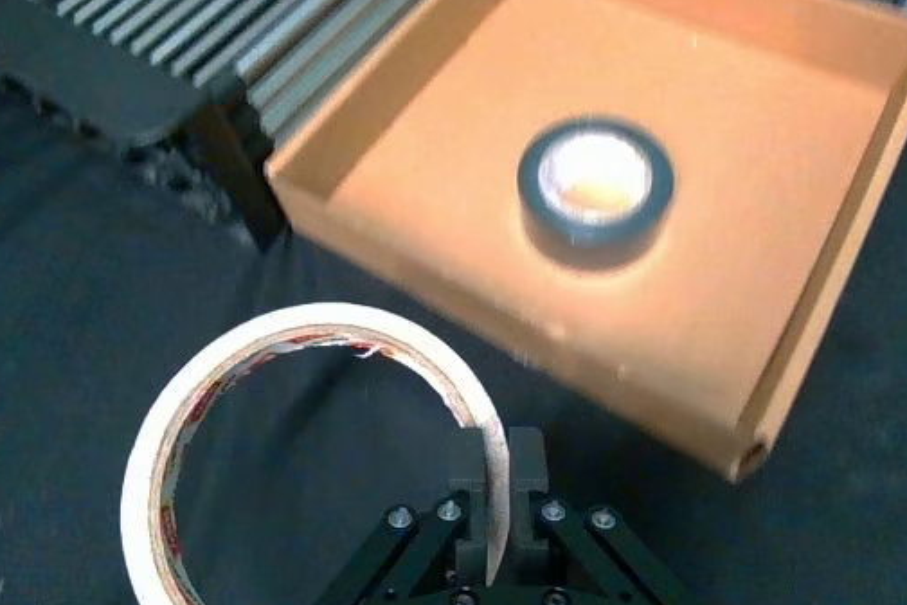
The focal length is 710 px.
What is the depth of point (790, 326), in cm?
25.2
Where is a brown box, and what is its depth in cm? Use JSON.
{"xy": [780, 85], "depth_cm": 32.4}
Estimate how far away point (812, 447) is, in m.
0.236
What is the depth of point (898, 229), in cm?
27.8
